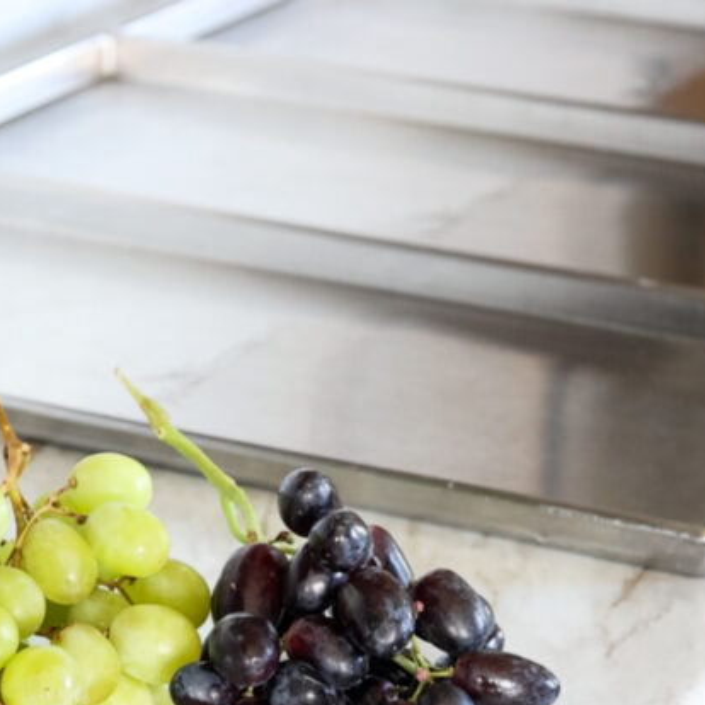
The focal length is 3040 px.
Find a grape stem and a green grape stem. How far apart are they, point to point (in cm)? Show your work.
Grape stem: pixel (9, 443), depth ≈ 80.4 cm
Green grape stem: pixel (203, 464), depth ≈ 82.1 cm
Offset in the image plane ≈ 5.2 cm
Depth offset = 82.1 − 80.4 = 1.7 cm
Distance = √(offset in the image plane² + depth offset²) = √(5.2² + 1.7²) = 5.5 cm
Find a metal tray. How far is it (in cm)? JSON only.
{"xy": [251, 349], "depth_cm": 111.6}
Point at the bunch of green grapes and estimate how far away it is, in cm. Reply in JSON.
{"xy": [16, 634], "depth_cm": 78.1}
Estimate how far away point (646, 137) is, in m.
1.408
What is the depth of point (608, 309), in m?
1.158
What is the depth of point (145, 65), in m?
1.487
